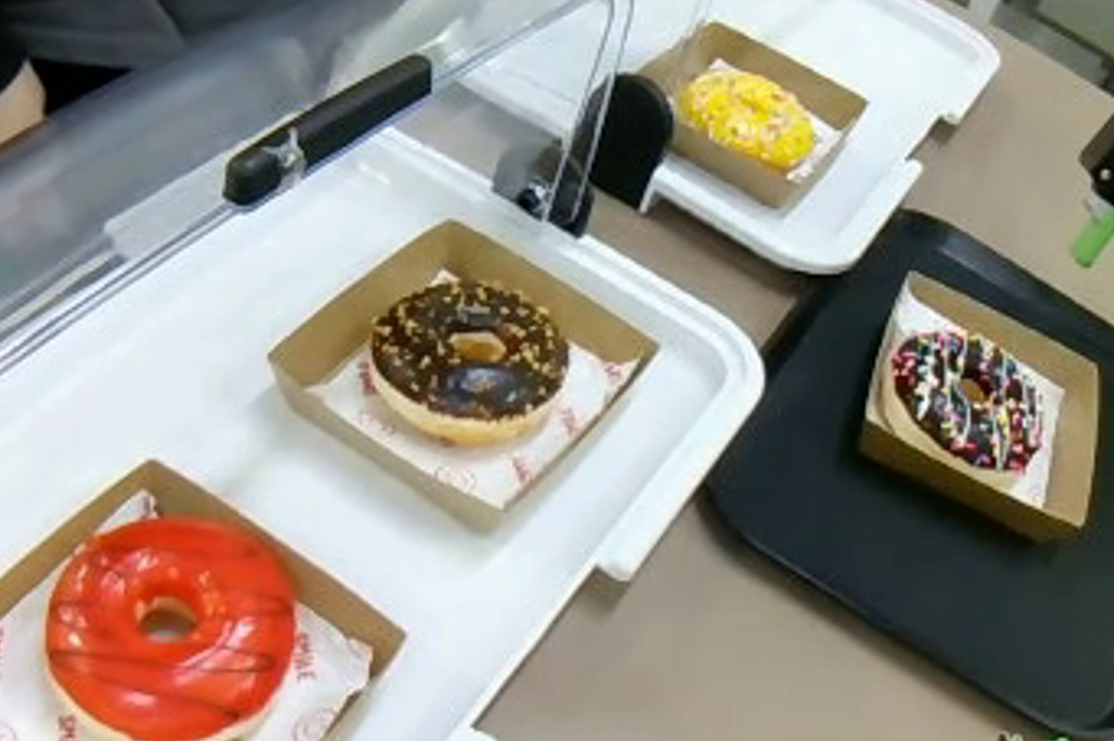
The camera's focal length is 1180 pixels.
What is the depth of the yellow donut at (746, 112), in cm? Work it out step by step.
True size ≈ 8.8 cm
Opposite edges: (692, 85), (812, 145)
Size in pixels = sqrt((812 - 692)^2 + (145 - 85)^2) = 134 px
Distance from the camera = focal length * true size / size in pixels = 1180 * 8.8 / 134 = 77.5 cm
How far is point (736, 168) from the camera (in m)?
0.735
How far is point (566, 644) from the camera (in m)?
0.496
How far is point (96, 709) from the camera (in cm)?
38.7
